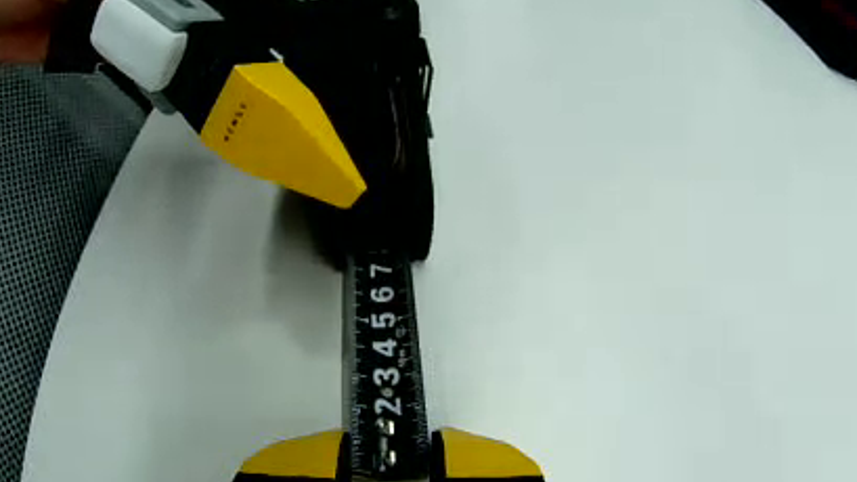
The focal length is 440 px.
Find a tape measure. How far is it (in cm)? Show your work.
Pixel: (382, 367)
Edges: (345, 370), (420, 363)
Span in pixels = √((420 - 345)² + (370 - 363)²) = 75 px
Real span ≈ 2.4 cm
Depth = focal length · real span / span in pixels = 440 · 2.4 / 75 = 14.1 cm
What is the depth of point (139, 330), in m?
0.166
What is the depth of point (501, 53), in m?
0.254
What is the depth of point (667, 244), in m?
0.159
